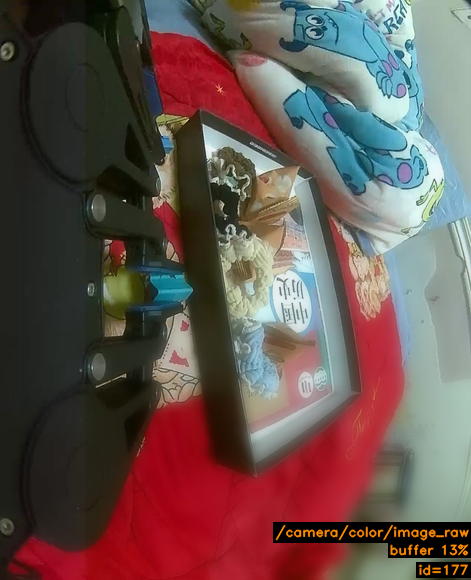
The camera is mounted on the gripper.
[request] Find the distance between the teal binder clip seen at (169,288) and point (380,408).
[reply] The distance is about 0.520 metres.
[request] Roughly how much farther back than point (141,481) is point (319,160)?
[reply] Around 0.233 metres, I think.
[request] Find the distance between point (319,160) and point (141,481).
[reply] Around 0.437 metres, point to point.
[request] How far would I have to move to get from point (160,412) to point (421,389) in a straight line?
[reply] I'd say 1.313 metres.
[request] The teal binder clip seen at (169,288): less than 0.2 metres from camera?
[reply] Yes
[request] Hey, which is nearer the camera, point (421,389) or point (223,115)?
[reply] Point (223,115), I think.
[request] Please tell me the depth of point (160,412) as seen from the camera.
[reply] Looks like 0.165 metres.
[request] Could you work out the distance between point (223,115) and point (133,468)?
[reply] The distance is about 0.382 metres.
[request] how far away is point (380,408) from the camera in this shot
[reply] About 0.460 metres.
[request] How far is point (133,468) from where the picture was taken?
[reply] Looks like 0.134 metres.
